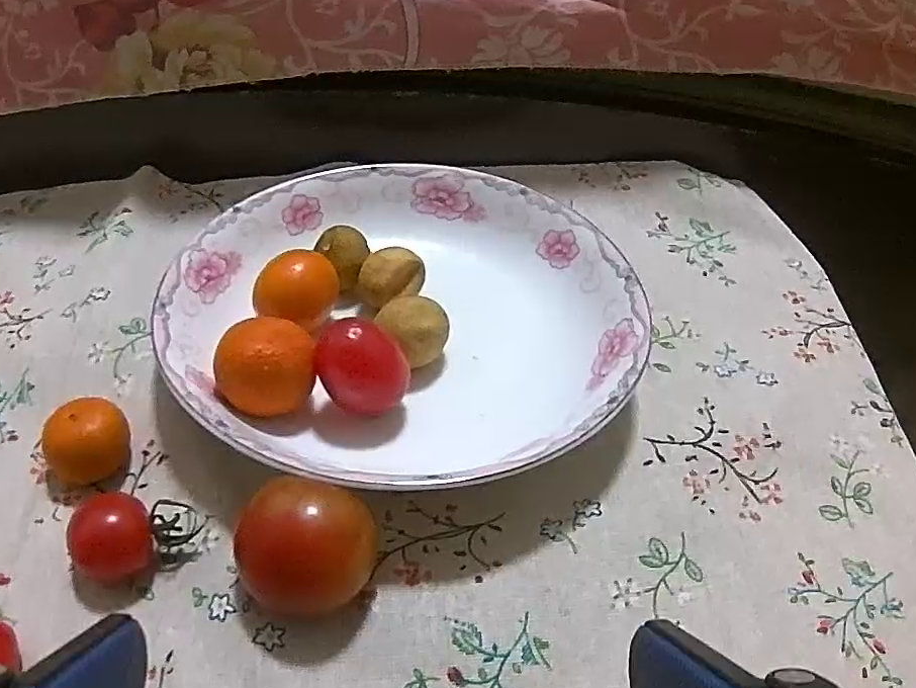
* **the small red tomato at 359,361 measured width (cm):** 2.8
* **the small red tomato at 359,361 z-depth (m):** 0.246
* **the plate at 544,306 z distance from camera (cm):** 29.9
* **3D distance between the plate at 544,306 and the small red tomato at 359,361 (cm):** 9.4
